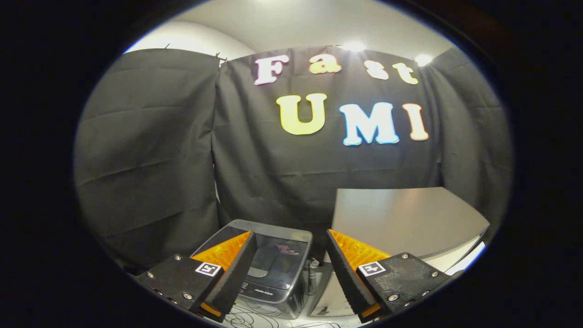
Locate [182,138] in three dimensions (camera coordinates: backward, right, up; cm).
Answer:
(-75.5, -68.2, 18.8)

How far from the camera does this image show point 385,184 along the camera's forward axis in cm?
79.9

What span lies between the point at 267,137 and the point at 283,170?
260mm

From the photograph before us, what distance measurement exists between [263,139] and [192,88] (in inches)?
28.66

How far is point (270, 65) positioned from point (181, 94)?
28.33 inches

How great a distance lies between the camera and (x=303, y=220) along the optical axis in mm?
915

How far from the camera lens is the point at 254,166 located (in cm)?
95.6

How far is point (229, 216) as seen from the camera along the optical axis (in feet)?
3.15

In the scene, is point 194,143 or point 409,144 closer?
point 409,144

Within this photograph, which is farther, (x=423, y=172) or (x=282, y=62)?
(x=282, y=62)

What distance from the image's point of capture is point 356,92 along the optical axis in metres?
0.83

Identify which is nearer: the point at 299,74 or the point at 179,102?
the point at 179,102

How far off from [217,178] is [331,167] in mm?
756

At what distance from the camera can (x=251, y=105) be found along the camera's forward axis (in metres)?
0.95

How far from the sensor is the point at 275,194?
950 mm

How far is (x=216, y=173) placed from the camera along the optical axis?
934 millimetres

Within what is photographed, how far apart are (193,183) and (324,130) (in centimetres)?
90.8

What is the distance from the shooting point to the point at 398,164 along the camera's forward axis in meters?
0.76

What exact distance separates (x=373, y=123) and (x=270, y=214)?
3.084 ft

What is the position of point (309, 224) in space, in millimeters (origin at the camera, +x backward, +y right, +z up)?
(-911, 115, -450)

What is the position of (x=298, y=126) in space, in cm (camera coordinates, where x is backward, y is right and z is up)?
(-94.0, 4.2, 27.3)
